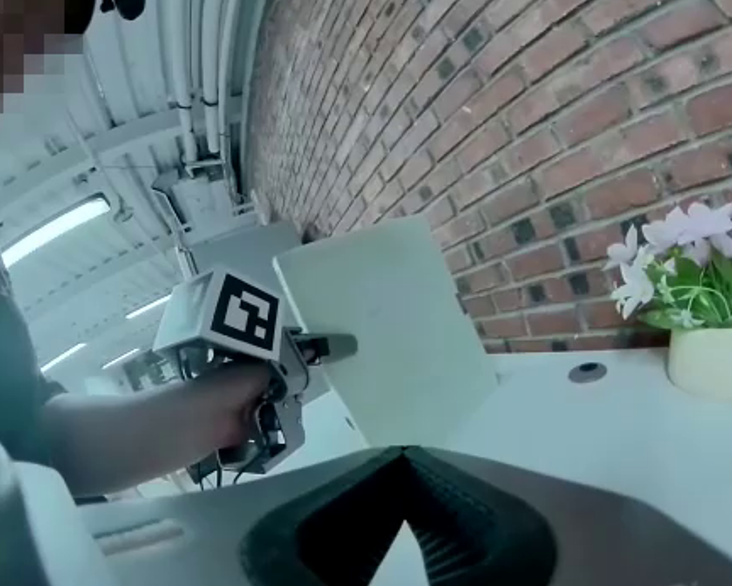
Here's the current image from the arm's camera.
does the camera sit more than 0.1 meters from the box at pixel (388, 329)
yes

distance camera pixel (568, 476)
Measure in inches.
Roughly 6.4 inches.

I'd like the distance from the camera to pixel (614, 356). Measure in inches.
Somewhere near 10.8 inches.

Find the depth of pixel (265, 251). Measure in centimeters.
Around 118.8 centimeters.

